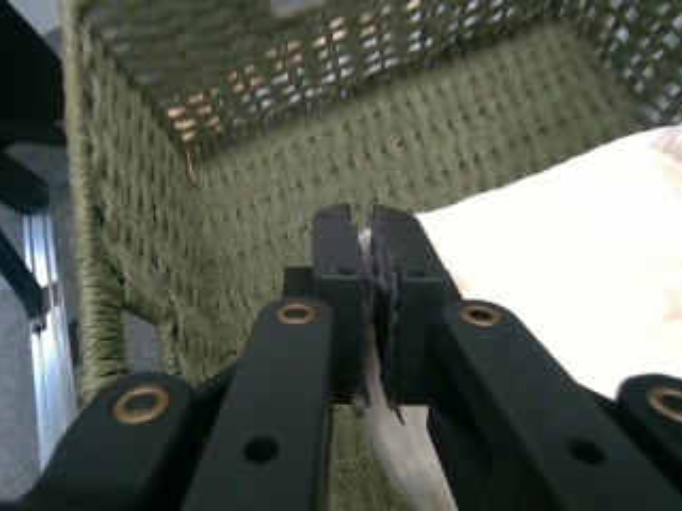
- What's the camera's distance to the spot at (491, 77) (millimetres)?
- about 272 millimetres
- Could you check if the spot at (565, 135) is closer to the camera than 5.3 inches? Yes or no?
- no
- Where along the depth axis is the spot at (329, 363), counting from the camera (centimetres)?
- about 6.6 centimetres
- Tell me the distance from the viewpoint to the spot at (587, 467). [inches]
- about 1.9 inches
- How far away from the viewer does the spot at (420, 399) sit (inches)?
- about 3.3 inches
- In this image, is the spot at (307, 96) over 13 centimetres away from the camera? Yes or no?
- yes
